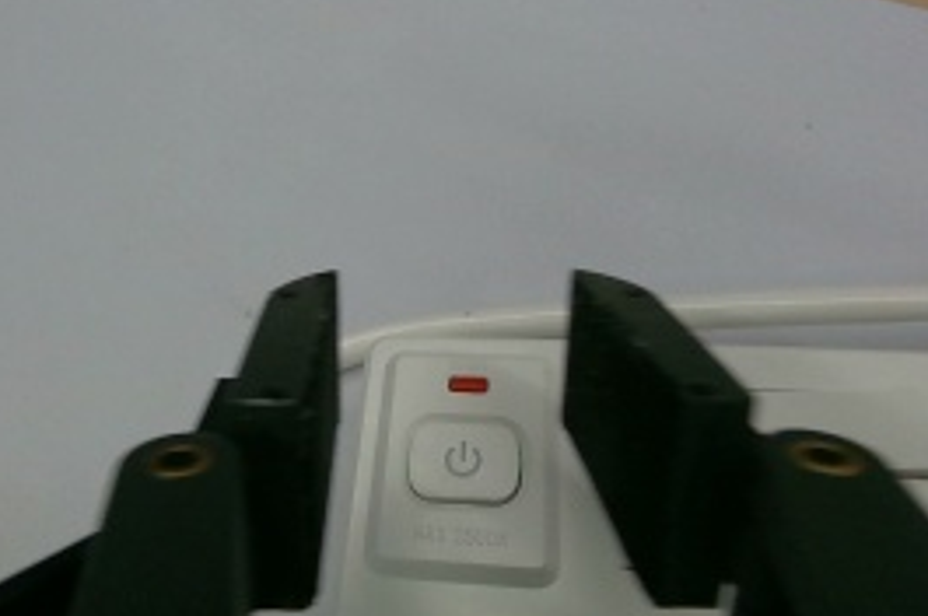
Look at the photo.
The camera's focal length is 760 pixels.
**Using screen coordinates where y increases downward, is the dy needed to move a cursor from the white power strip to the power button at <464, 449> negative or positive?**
negative

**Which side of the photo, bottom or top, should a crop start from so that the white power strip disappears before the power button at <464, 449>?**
bottom

